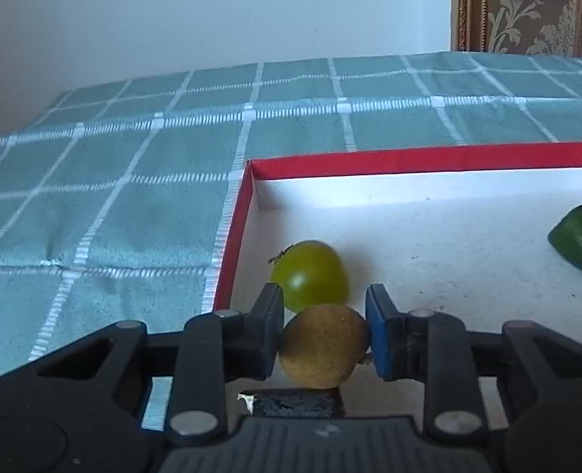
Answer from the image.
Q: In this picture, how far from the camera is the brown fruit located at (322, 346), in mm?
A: 135 millimeters
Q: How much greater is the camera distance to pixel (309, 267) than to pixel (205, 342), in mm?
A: 106 millimeters
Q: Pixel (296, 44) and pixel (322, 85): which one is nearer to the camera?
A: pixel (322, 85)
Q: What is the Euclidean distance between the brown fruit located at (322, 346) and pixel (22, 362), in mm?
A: 169 millimeters
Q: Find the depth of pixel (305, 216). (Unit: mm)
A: 275 millimeters
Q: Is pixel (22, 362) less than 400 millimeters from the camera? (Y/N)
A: Y
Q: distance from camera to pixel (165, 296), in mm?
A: 238 millimeters
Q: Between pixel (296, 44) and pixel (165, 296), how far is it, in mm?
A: 640 millimeters
